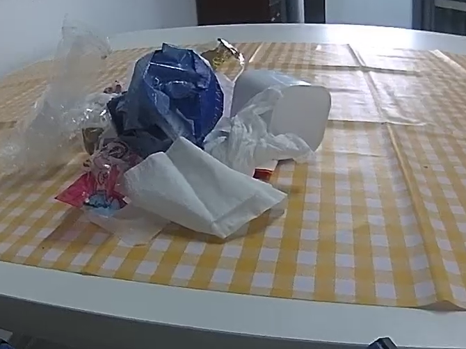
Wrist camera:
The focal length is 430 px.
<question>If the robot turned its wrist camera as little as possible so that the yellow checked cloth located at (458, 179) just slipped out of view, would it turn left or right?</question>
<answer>left</answer>
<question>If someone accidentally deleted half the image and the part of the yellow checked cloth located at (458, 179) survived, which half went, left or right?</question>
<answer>left</answer>
